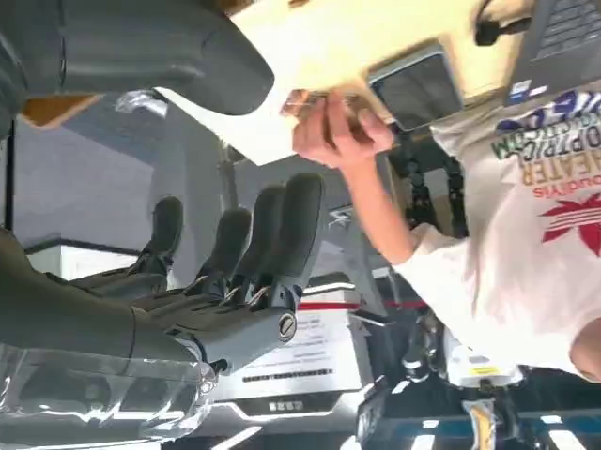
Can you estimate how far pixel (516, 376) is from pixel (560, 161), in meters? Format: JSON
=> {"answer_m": 1.309}
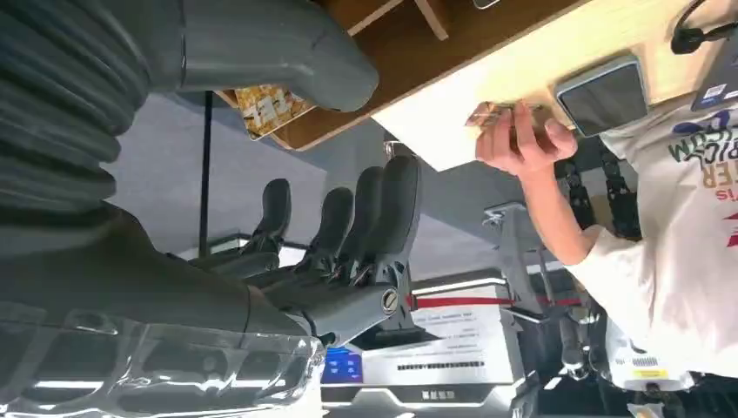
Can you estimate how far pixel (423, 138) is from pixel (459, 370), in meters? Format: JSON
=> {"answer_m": 5.945}
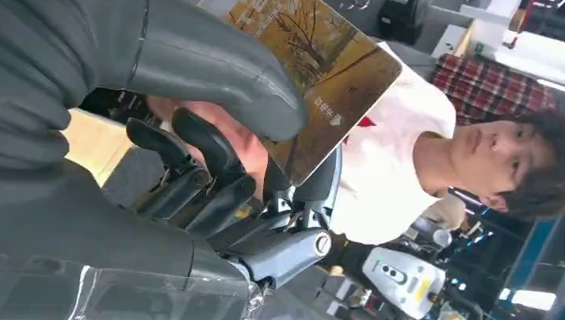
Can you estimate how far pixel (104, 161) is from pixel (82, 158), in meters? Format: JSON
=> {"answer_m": 0.035}
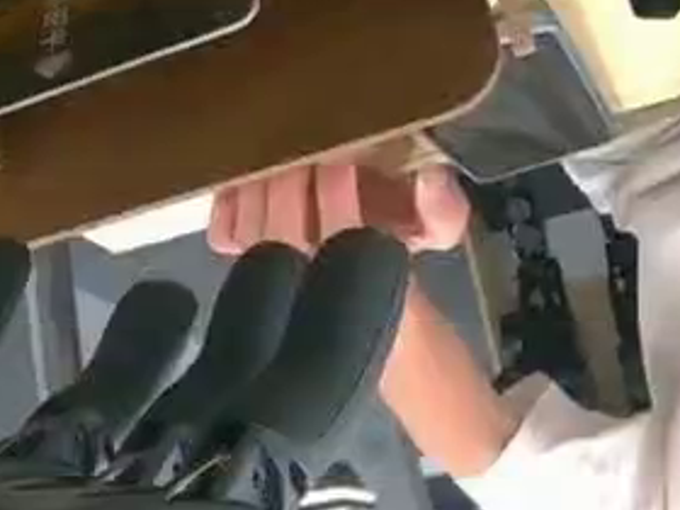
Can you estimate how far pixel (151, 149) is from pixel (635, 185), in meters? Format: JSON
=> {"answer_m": 0.732}
